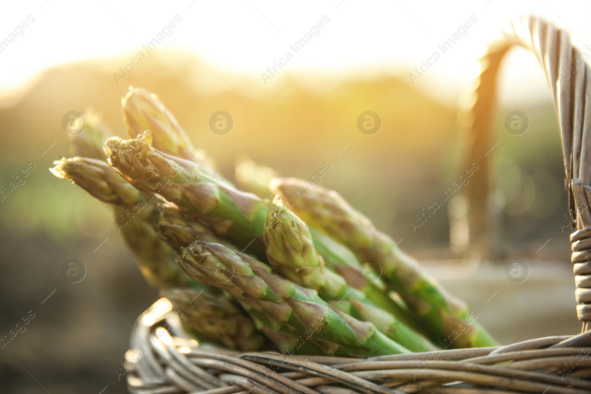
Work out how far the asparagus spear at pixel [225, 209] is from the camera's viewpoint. 0.155 m
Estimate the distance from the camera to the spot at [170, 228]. 0.151 m
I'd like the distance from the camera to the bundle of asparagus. 0.164 m
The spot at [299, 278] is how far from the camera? 0.152 m
